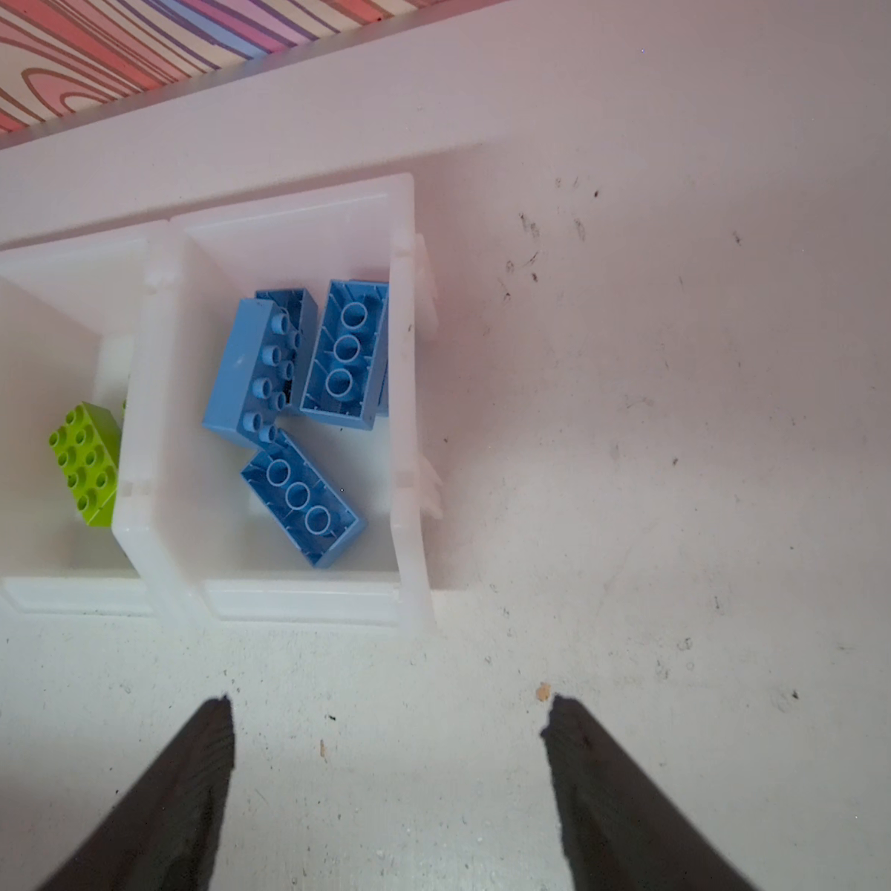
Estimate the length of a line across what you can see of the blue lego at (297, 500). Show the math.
Real span ≈ 3.2 cm
Opposite edges: (277, 519), (325, 476)
Apparent span = sqrt((325 - 277)^2 + (519 - 476)^2) = 64 px
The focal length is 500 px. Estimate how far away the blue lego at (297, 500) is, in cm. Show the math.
Depth = focal length * real span / apparent span = 500 * 3.2 / 64 = 25.0 cm
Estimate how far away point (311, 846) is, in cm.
23.8
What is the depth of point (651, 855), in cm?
6.1
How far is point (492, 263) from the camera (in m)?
0.280
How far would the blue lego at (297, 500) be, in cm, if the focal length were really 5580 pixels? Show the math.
Depth = focal length * real span / apparent span = 5580 * 3.2 / 64 = 279.0 cm
